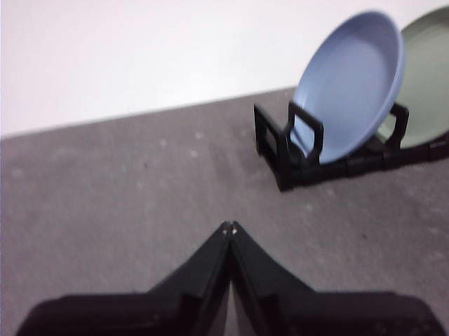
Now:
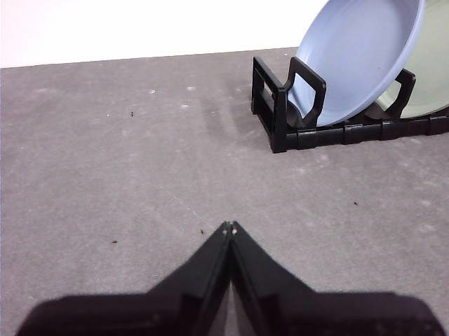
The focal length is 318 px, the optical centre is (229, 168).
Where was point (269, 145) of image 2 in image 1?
[275, 185]
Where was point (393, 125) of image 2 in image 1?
[394, 156]
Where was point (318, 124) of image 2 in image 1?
[320, 162]
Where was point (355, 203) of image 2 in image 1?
[364, 236]
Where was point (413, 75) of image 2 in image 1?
[406, 108]
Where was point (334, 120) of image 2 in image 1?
[336, 156]
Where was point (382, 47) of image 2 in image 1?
[372, 86]
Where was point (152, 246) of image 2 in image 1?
hidden
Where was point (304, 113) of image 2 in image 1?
[307, 151]
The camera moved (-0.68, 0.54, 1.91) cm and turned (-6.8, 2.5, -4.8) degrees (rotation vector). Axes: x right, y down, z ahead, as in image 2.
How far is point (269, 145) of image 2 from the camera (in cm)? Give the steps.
In image 1: (275, 185)
Lens distortion: small
With the camera's turn undone = (275, 185) rotated by (6.8, -2.5, 4.8) degrees = (261, 150)
Disparity in x = 261 - 269 = -8 px, too small to triangulate
Estimated depth ~ 38.5 cm
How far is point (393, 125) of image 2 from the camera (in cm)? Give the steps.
In image 1: (394, 156)
Lens distortion: small
With the camera's turn undone = (394, 156) rotated by (6.8, -2.5, 4.8) degrees = (380, 132)
Disparity in x = 380 - 393 = -13 px
Pixels from centre = 380 - 229 = 151 px
Depth = (focal length * move right - pixels from centre * move ahead) / disparity = (318 * (-0.68) - 151 * 1.91) / (-13) = (-216.24 - 288.41) / (-13) = -504.65 / (-13) = 38.8 cm
